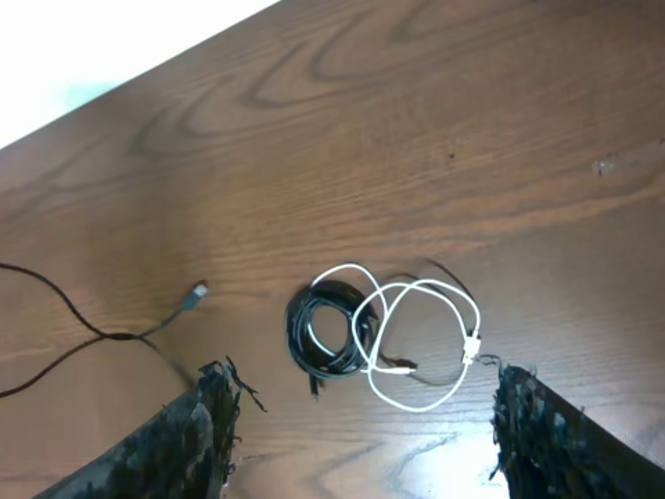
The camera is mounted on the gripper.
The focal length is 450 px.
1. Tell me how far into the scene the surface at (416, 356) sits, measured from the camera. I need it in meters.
about 0.47 m
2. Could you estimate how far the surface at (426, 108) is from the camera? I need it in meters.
about 0.47 m
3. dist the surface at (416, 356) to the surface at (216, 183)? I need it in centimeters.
about 33 cm
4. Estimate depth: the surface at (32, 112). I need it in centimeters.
about 70 cm
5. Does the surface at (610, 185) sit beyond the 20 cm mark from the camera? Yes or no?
yes
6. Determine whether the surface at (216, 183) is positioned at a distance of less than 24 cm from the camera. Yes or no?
no
